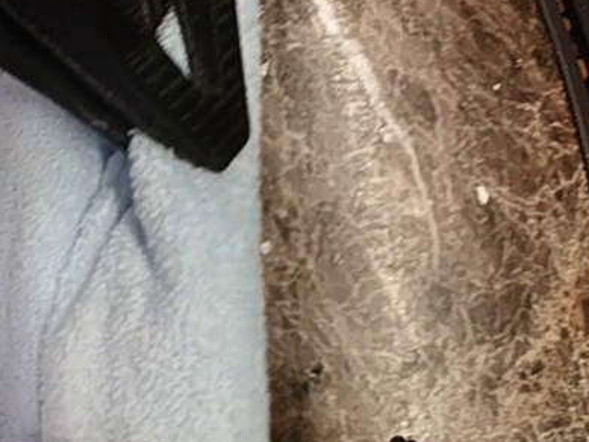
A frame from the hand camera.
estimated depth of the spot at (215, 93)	4 inches.
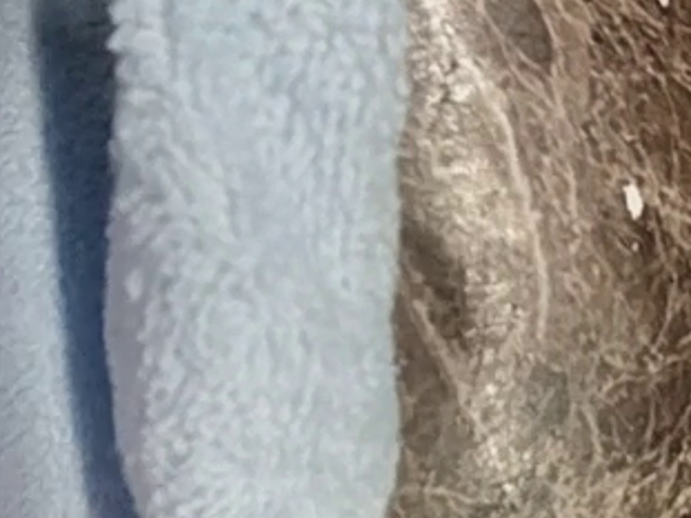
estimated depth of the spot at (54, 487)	3 inches.
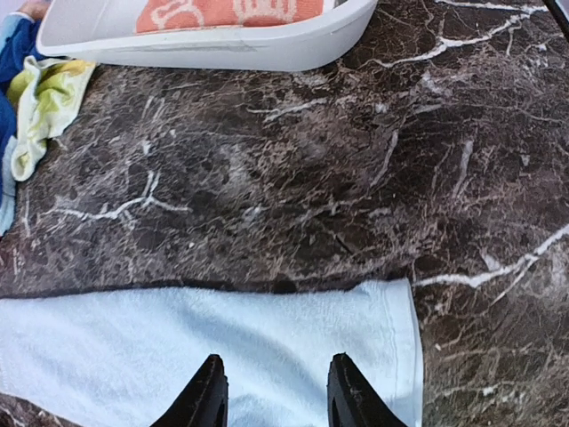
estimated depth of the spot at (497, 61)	7 inches.
